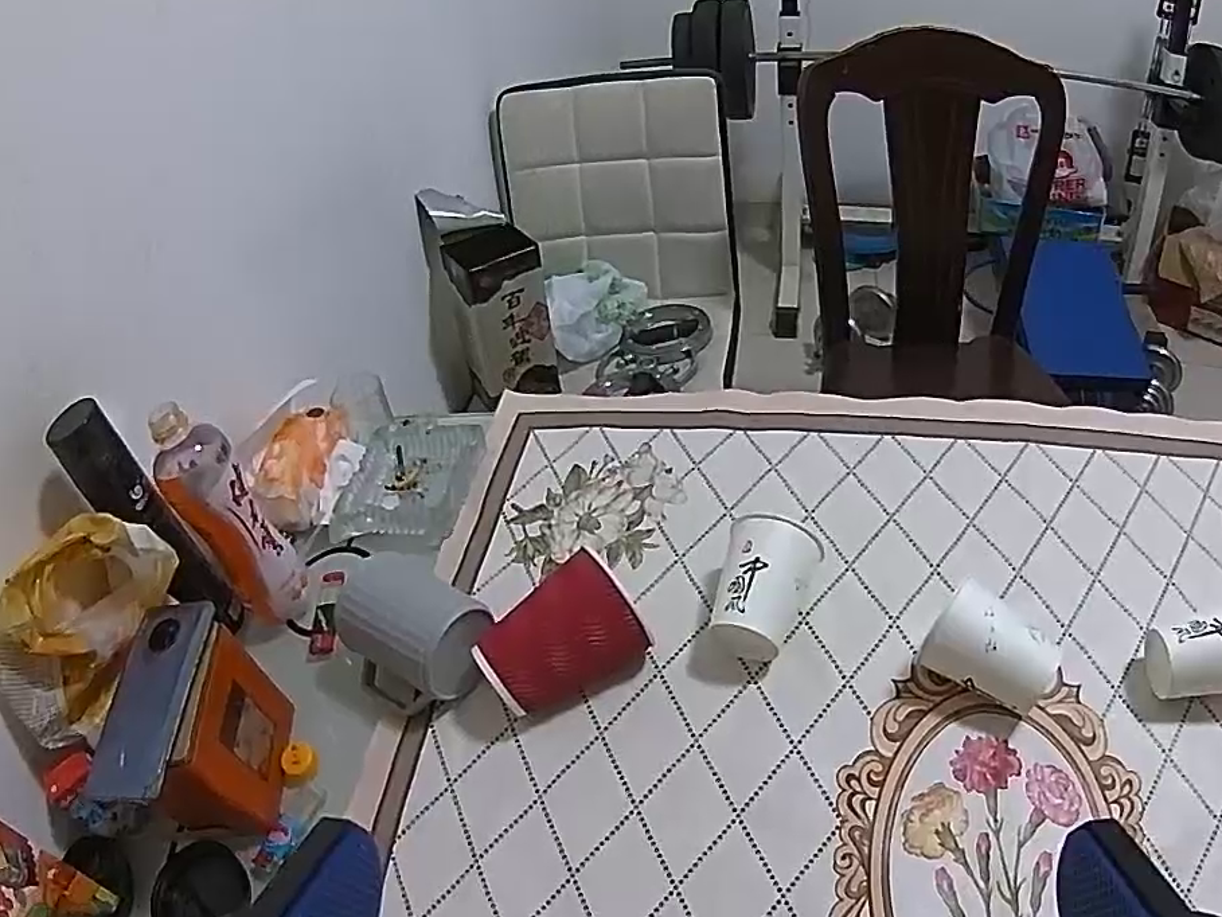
Would choosing the red cup located at <563, 631> be an error if the request was for whichever of the red cup located at <563, 631> and the white printed cup located at <761, 586> is further right in the image? Format: JSON
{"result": "yes"}

Does dragging the plain white cup located at <990, 644> leftward take it away from the middle of the image? Format: JSON
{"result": "no"}

If the camera were centred on the plain white cup located at <990, 644> and should pan to centre the grey cup located at <410, 631>, which pan direction would be an error, right or left? Format: JSON
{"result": "right"}

If a laser pointer's dot moved from the grey cup located at <410, 631> to the white printed cup located at <761, 586> on a screen displaying this picture, would it travel right or left? Format: JSON
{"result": "right"}

